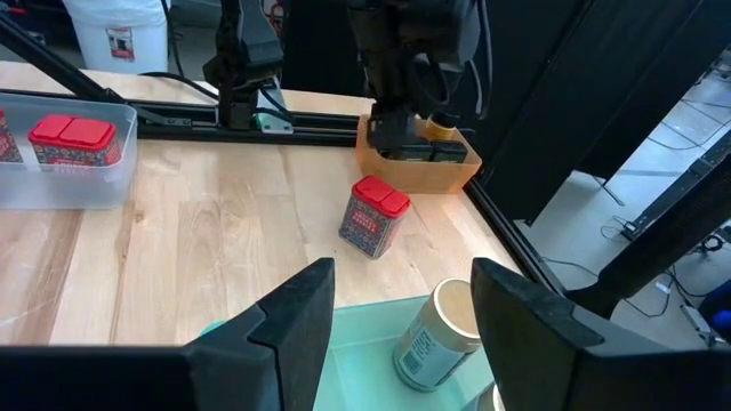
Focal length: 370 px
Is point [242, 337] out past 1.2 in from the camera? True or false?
True.

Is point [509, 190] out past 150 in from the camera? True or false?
False.

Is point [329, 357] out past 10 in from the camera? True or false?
True.

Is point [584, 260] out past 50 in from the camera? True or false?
True.

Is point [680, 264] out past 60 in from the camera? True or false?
True.

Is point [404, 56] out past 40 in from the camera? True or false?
False.

